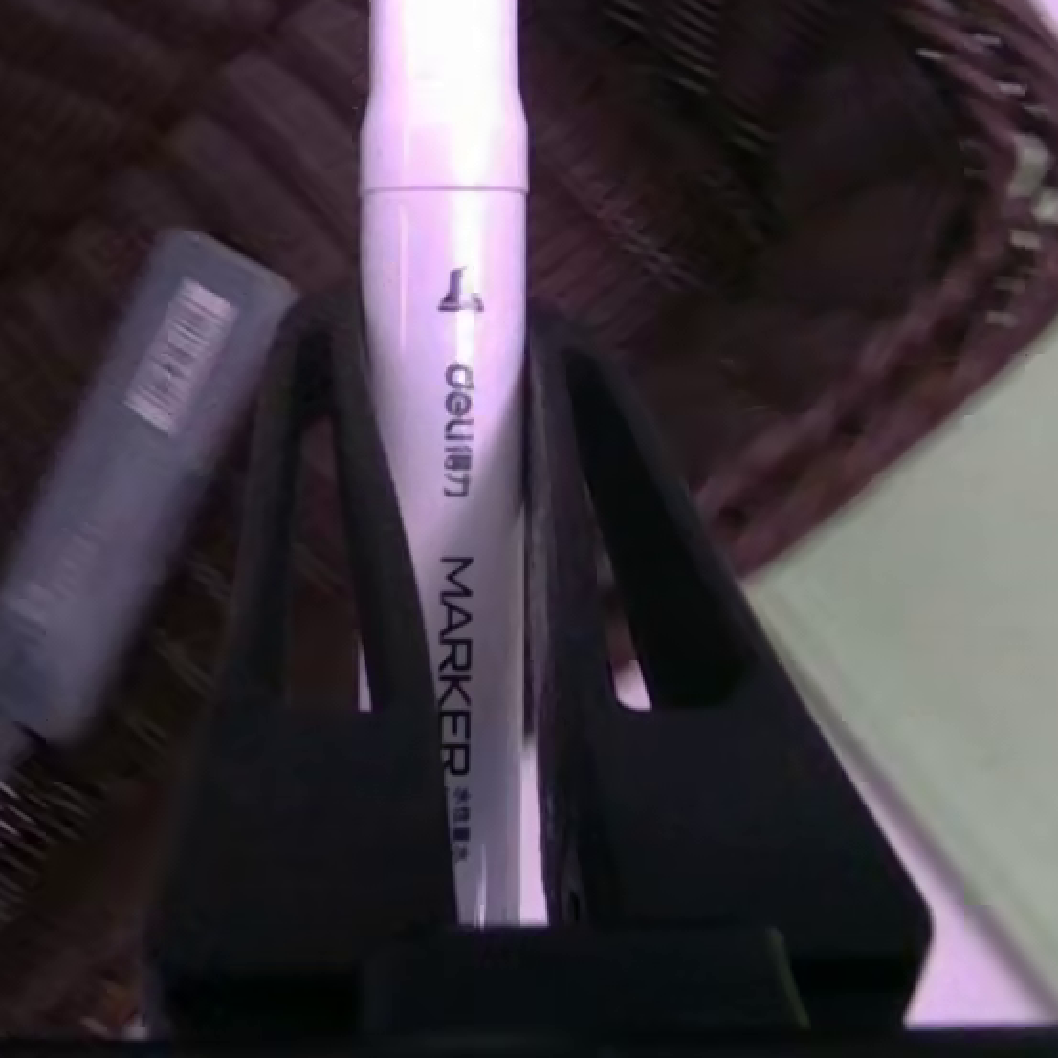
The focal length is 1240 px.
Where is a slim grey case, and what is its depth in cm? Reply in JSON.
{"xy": [123, 494], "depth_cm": 29.2}
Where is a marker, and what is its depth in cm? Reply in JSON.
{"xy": [446, 121], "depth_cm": 11.8}
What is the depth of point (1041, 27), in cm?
16.9
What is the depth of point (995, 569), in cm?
25.4
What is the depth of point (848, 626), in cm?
26.3
